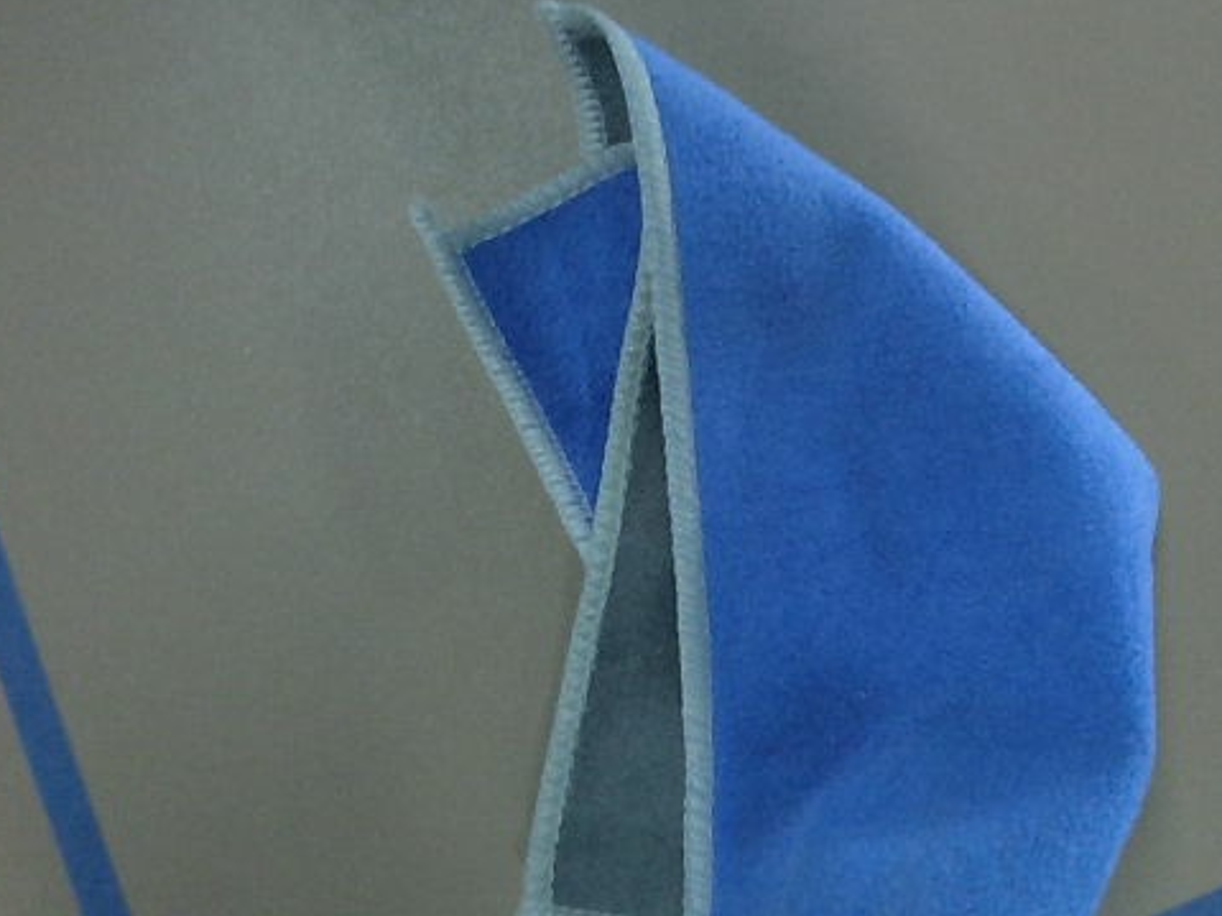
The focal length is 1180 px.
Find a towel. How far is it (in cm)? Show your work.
Position in the image: (853, 738)
Endpoints: (581, 556), (1152, 473)
Size in pixels = √((1152 − 581)² + (556 − 473)²) = 577 px
Actual size ≈ 12.3 cm
Depth = focal length × actual size ÷ size in pixels = 1180 × 12.3 ÷ 577 = 25.2 cm
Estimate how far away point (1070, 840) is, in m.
0.22
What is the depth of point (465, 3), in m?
0.28
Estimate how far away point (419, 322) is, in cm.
27.5
